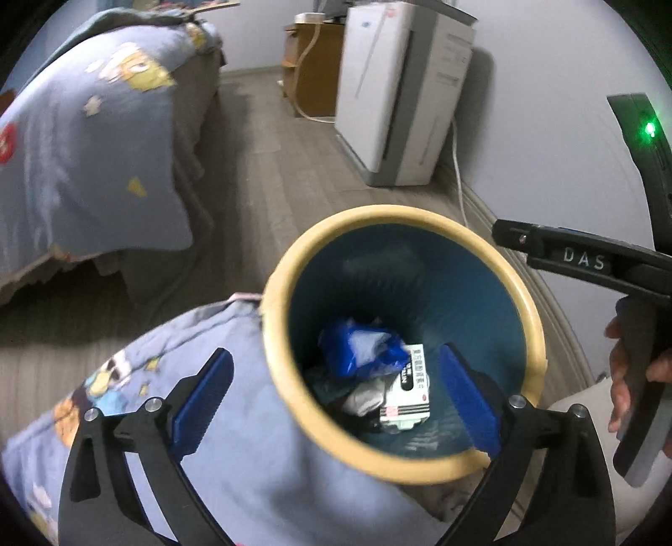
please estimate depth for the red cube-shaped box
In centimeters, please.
No red cube-shaped box in view, so I can't say.

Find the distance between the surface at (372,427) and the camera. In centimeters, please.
Looks like 32.6 centimetres.

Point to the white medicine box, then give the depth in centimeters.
(410,391), 33.7 centimetres

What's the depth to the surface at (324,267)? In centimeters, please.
25.3 centimetres, roughly.

